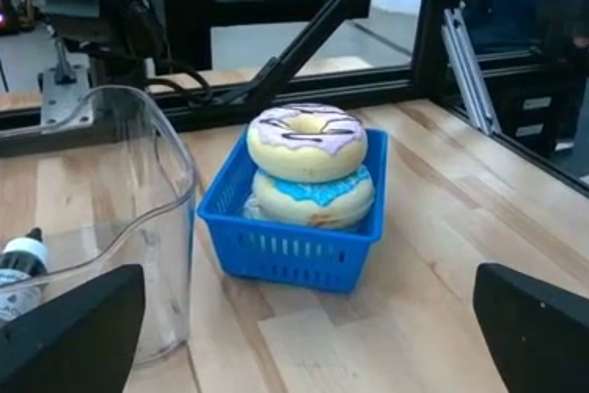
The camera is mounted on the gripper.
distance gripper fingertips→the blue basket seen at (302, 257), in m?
0.210 meters
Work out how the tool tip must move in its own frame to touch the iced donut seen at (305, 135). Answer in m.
0.014 meters to the right, 0.022 meters down, 0.226 meters forward
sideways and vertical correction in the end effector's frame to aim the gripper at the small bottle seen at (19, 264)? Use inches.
6.2 inches to the left, 3.4 inches down
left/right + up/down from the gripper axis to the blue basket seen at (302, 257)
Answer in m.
0.011 meters to the right, 0.091 meters down
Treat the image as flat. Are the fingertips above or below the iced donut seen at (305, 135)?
below
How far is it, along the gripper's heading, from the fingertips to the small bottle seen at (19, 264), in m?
0.171 meters
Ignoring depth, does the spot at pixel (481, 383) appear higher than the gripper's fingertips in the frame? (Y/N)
N
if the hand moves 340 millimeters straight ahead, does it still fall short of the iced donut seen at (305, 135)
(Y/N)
N
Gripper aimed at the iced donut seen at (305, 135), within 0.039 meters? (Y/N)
Y
